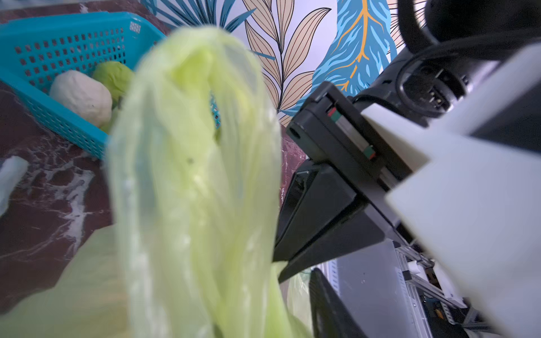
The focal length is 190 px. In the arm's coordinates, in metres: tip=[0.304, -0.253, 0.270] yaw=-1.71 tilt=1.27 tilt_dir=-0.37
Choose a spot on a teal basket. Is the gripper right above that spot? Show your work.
Teal basket: pixel (48, 45)
Spot straight below the gripper: (156, 320)
Offset right in the picture: about -0.252 m
Offset up in the picture: about 0.262 m
Picture right, in the arm's axes = (cos(yaw), sin(yaw)) = (cos(-1.71), sin(-1.71)) = (-0.139, -0.990)
Picture up, in the arm's axes = (-sin(yaw), cos(yaw)) = (0.990, -0.139)
Move = offset right * picture right + offset up * picture up = -0.252 * (-0.139, -0.990) + 0.262 * (0.990, -0.139) = (0.294, 0.213) m
Target = tip + move = (0.304, -0.253) + (0.294, 0.213) = (0.598, -0.040) m
Length of the move = sqrt(0.294^2 + 0.213^2) = 0.363 m
Lined up (within 0.02 m)? 0.363 >= 0.02, so no
